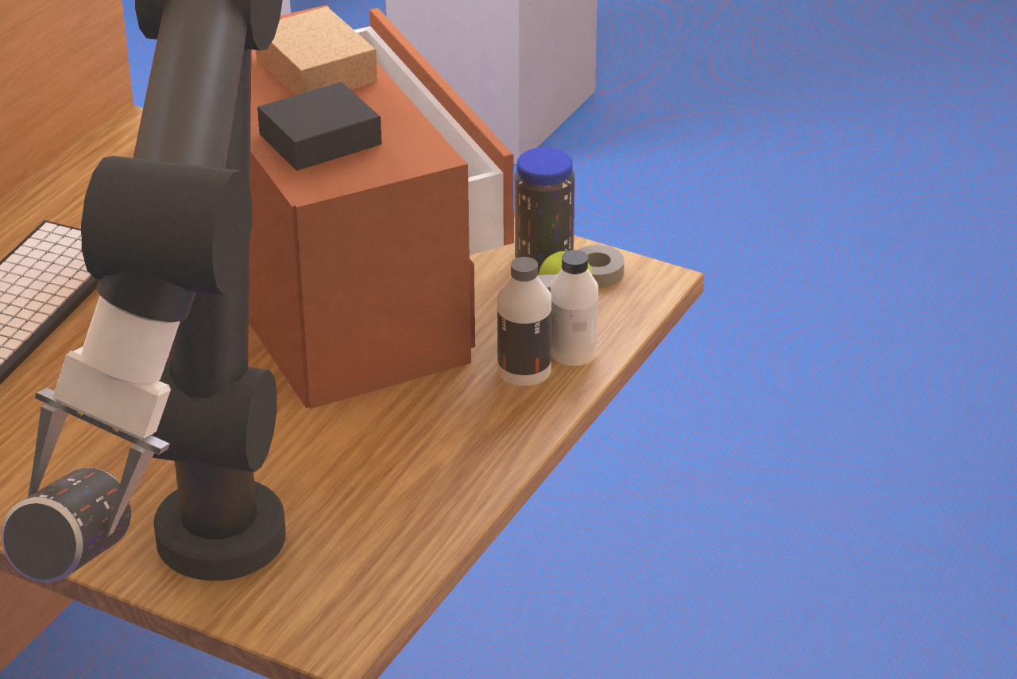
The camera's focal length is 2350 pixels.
Tell me which of the spot at (521, 185) and the can at (63, 525) sits nearer to the lens.
The can at (63, 525)
How far is the bottle at (574, 311) from me, looking through this camera in m? Round it.
2.7 meters
Depth to the jar at (543, 203), please. Report lengths in m. Round it.
2.8 meters
What distance separates the spot at (212, 574) from the camera in m? Round it.
2.4 meters
Estimate depth: the spot at (552, 432). Report lengths in m. Round it.
2.6 meters
